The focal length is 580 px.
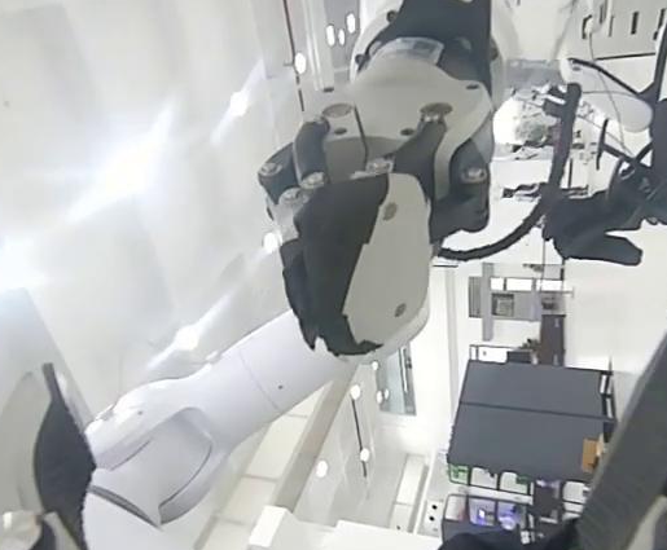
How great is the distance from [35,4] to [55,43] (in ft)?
0.839

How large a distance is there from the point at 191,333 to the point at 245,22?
10.034ft

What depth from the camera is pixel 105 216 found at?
4.700 meters

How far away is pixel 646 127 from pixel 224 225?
3934mm

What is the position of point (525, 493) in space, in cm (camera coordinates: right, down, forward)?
(168.1, 193.9, 484.6)

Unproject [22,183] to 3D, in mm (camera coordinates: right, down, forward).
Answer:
(-2203, -621, 4200)

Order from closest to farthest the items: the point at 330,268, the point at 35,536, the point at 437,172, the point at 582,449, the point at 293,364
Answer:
1. the point at 35,536
2. the point at 330,268
3. the point at 437,172
4. the point at 293,364
5. the point at 582,449

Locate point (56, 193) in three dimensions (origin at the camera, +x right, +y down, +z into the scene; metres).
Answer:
(-2.052, -0.573, 4.377)

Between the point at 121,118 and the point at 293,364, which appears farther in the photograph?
the point at 121,118

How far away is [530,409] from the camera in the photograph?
496.2 centimetres

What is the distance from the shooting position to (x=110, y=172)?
474.6 centimetres

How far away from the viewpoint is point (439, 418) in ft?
19.785

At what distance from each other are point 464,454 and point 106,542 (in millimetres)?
4898

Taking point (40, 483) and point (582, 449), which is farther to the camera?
point (582, 449)

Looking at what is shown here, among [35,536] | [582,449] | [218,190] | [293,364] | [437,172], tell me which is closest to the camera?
[35,536]

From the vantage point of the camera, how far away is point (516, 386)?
5073mm

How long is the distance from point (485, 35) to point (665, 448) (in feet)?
0.716

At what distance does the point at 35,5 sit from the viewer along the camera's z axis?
169.78 inches

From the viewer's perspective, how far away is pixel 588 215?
8.272 feet

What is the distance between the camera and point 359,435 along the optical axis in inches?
247.62

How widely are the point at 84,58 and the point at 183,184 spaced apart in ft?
4.040

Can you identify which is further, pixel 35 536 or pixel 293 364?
pixel 293 364

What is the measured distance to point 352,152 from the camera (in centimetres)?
21.5
